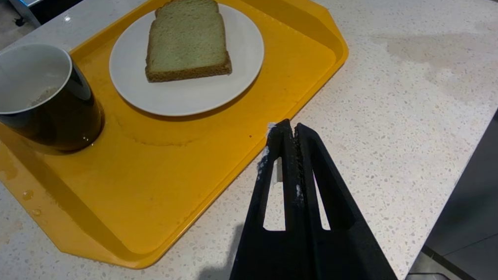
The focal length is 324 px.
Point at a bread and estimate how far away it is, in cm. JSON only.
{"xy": [188, 38], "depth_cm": 42.6}
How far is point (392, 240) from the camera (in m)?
0.32
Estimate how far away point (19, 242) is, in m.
0.33
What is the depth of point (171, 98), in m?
0.40
